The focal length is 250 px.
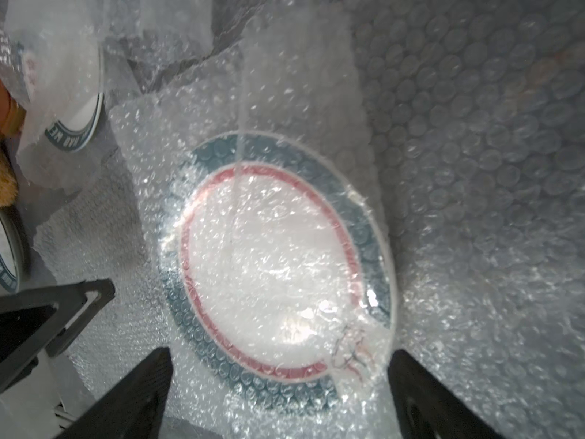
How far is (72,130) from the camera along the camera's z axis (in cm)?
27.1

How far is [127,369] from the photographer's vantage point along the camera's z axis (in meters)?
0.353

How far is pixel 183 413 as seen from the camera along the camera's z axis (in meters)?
0.301

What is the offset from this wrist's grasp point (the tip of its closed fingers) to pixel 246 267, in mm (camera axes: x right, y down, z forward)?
(-34, -15, 97)

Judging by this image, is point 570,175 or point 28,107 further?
point 28,107

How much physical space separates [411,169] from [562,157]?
61mm

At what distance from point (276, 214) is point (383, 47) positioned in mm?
111

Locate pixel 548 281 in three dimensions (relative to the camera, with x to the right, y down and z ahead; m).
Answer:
(0.126, 0.029, 0.124)

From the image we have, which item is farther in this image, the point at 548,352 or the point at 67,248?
the point at 67,248

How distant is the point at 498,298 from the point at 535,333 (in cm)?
2.2

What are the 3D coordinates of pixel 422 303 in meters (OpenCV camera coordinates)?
(0.079, 0.048, 0.152)

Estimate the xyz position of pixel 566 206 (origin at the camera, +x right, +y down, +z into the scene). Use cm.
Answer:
(12.6, -0.6, 11.6)

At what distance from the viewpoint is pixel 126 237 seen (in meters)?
0.285

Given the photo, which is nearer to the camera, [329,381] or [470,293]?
[470,293]

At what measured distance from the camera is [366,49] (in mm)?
140

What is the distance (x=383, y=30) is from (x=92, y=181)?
0.336 meters

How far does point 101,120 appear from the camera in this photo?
0.252 m

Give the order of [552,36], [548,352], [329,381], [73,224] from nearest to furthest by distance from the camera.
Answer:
[552,36] → [548,352] → [329,381] → [73,224]

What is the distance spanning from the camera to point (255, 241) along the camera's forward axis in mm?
185

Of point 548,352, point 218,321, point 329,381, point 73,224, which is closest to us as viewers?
point 548,352

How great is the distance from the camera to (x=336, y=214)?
162 mm

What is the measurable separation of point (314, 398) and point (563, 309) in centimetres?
16.0

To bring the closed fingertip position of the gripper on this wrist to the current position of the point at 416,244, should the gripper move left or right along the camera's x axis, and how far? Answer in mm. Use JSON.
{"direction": "right", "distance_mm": 75}

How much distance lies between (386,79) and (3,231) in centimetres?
71.5

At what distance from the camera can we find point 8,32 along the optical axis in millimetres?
198

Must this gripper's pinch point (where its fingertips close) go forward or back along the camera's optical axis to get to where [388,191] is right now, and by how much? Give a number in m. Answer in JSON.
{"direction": "forward", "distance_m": 0.054}

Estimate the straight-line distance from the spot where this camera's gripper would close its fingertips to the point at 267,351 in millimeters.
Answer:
118
